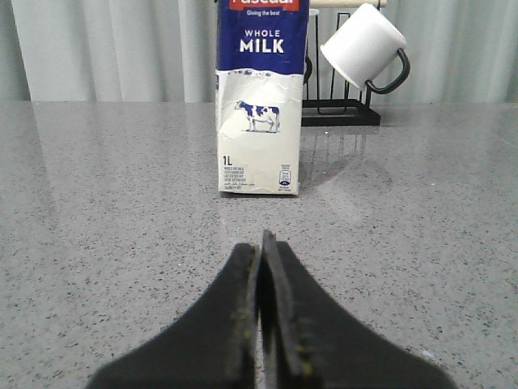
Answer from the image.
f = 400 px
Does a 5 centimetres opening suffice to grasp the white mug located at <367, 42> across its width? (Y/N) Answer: N.
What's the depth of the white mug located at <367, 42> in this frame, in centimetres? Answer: 52.4 centimetres.
